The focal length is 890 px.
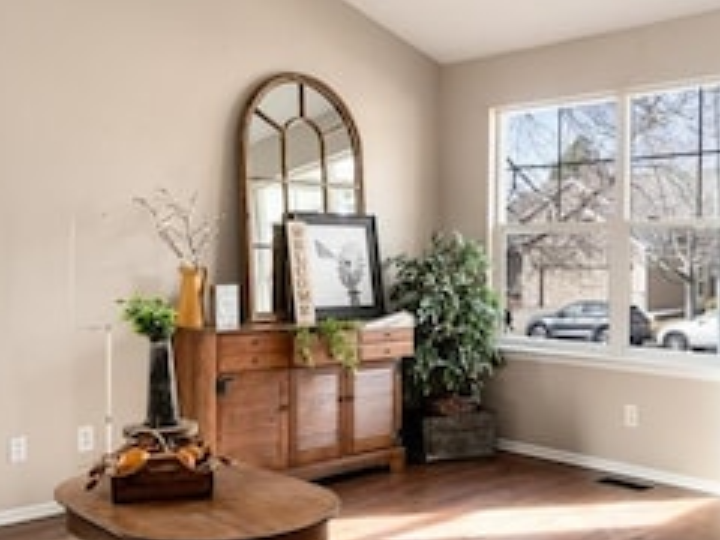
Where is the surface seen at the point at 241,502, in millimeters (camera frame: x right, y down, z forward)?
(-353, 715, 2793)

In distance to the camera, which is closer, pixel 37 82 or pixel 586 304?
pixel 37 82

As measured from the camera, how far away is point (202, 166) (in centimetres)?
475

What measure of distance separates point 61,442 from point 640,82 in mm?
3499

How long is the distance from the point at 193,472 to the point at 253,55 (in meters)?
2.78

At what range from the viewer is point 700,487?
14.6 feet

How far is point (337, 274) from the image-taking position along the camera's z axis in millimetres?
5103

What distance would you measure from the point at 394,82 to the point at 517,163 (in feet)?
3.06

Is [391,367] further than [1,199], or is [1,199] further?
[391,367]

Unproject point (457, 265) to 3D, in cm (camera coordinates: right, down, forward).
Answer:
(60, -3, 529)

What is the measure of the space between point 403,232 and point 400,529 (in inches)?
87.1

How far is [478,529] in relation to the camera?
393cm

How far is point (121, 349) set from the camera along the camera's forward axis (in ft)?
14.7

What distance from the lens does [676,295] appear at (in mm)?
4709

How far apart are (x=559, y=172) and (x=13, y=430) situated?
3.26 m

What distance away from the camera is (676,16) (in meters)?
4.59

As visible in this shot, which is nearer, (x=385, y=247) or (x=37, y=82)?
(x=37, y=82)

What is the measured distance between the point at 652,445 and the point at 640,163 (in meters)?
1.56

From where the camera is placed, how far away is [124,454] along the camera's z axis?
2.86m

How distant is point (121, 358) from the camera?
14.8 ft

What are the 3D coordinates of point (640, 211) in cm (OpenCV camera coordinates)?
(159, -33, 488)
